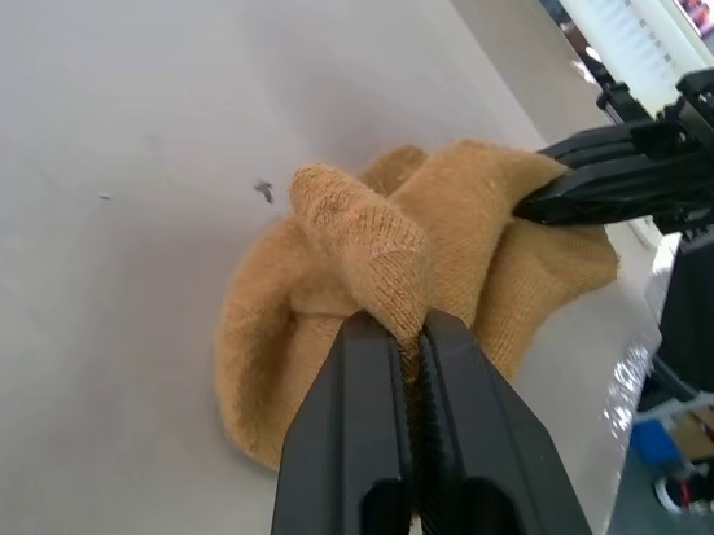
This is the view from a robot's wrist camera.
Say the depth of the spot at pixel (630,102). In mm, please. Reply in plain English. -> Maybe 221 millimeters.
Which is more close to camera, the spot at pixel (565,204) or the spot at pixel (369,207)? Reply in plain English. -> The spot at pixel (369,207) sits closer.
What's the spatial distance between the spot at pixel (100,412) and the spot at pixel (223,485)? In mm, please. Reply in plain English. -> It's about 32 millimeters.
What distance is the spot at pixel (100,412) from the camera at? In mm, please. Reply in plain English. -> I'd say 109 millimeters.
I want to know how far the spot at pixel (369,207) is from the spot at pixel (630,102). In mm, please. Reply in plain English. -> Straight line: 179 millimeters.
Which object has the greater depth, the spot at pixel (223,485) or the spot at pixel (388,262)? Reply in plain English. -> Farther: the spot at pixel (223,485)
